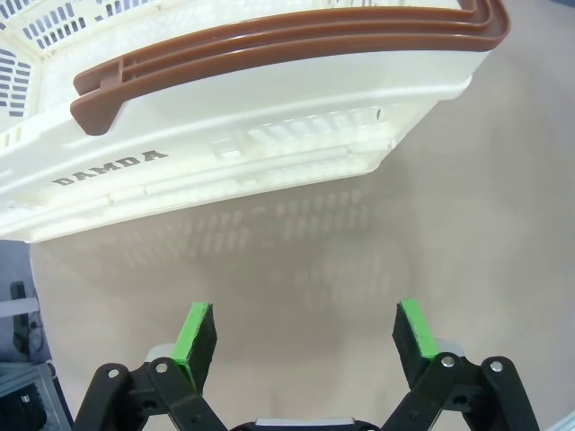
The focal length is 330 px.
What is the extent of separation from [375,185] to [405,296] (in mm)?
104

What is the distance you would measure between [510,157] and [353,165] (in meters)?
0.19

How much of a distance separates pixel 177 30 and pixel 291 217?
9.56 inches

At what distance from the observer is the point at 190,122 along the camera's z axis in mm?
115

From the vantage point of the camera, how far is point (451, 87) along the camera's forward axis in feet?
0.38

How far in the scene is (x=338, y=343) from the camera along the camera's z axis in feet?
0.89

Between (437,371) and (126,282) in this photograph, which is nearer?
(437,371)

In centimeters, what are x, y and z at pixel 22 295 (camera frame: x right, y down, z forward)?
(-122.1, 34.4, 111.9)

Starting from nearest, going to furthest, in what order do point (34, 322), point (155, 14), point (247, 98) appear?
point (247, 98)
point (155, 14)
point (34, 322)

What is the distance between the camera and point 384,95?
0.12 m

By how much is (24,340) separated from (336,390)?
159.9 centimetres

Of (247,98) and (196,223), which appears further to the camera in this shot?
(196,223)

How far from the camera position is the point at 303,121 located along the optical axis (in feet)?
0.50

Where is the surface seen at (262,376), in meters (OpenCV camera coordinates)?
(-0.022, 0.140, 0.270)

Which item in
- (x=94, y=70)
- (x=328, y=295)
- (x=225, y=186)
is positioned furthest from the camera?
(x=328, y=295)

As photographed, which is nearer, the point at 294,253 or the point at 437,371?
the point at 437,371

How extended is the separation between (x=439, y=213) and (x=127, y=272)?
0.30 meters

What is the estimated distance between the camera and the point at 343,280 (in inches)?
10.88

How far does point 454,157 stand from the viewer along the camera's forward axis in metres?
0.28

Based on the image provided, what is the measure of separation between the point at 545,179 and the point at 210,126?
35.5 centimetres

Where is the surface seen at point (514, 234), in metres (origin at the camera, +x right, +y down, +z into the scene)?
(0.231, 0.014, 0.275)

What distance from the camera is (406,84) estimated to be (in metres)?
0.11

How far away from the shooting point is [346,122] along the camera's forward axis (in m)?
0.17
